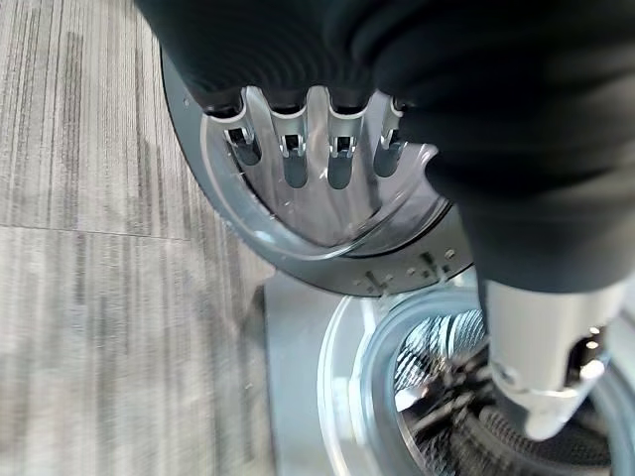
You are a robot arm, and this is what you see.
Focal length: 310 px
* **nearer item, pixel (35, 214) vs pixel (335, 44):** Pixel (335, 44)
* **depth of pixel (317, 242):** 41.9 cm
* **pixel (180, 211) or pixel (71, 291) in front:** Pixel (71, 291)
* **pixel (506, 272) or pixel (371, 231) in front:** Pixel (506, 272)
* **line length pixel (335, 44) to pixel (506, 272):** 5.8 cm
